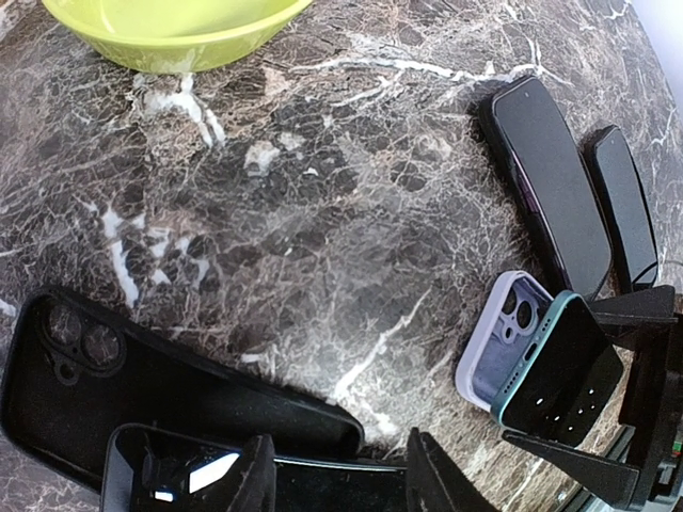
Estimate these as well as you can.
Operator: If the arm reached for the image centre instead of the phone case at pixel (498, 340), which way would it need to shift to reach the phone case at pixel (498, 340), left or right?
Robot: Right.
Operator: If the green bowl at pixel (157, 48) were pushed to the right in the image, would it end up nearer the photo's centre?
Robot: Yes.
